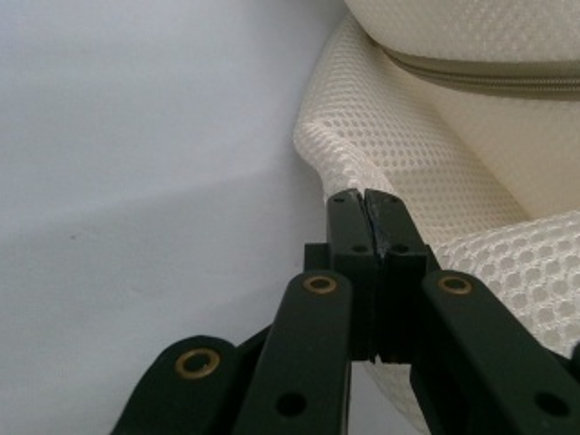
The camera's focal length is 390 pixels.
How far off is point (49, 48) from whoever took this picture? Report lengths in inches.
5.8 in from the camera.
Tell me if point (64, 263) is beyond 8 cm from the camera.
yes
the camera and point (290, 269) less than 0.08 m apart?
no
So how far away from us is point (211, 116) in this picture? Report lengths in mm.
159 mm.
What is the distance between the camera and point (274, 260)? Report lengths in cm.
Depth: 14.4 cm.
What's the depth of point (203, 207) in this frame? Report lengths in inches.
The depth is 5.6 in.
